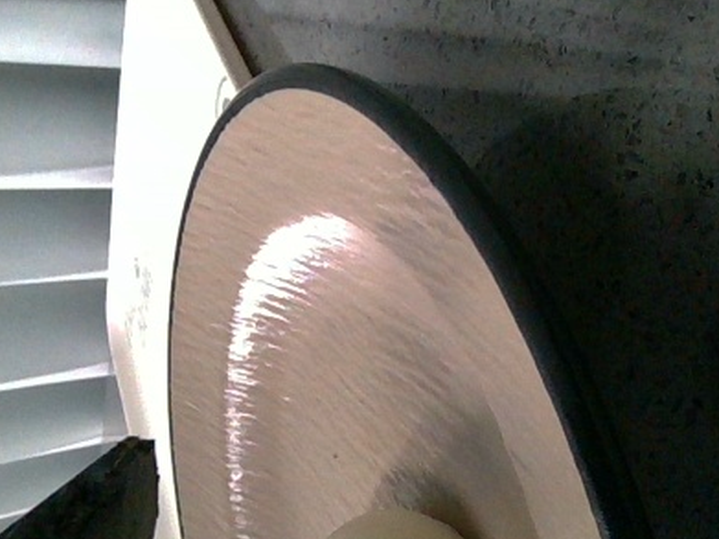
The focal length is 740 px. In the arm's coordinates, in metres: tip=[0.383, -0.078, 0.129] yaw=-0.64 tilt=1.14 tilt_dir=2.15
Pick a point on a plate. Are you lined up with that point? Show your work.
Plate: pixel (365, 359)
Where the gripper would land if lowered vertically: (522, 442)
Error right in the picture ≈ -0.085 m
Error up in the picture ≈ -0.012 m (measured parallel to the ground, though from here the point appears above the landing spot)
Picture right, in the arm's axes = (cos(yaw), sin(yaw)) = (cos(-0.64), sin(-0.64)) = (0.802, -0.597)
Picture up, in the arm's axes = (-sin(yaw), cos(yaw)) = (0.597, 0.802)
Move = error right * picture right + error up * picture up = -0.085 * (0.802, -0.597) + (-0.012) * (0.597, 0.802) = (-0.075, 0.041) m
Target = tip + move = (0.383, -0.078) + (-0.075, 0.041) = (0.308, -0.037) m
Length of the move = sqrt((-0.075)^2 + 0.041^2) = 0.085 m
Lined up (within 0.02 m)? 0.085 >= 0.02, so no
